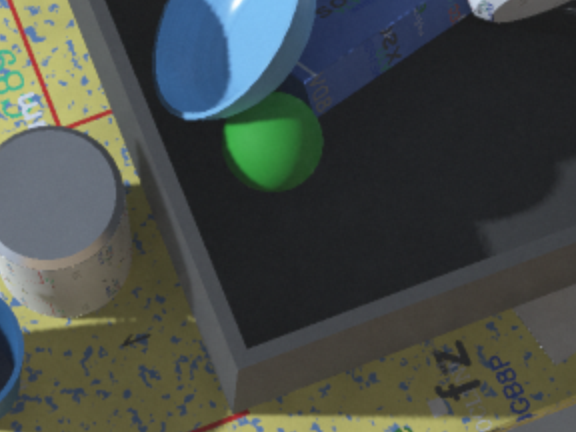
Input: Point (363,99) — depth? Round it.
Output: 92 cm
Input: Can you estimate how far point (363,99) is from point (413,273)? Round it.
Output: 10 cm
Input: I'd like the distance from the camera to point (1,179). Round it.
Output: 78 cm
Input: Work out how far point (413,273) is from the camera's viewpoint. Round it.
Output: 89 cm
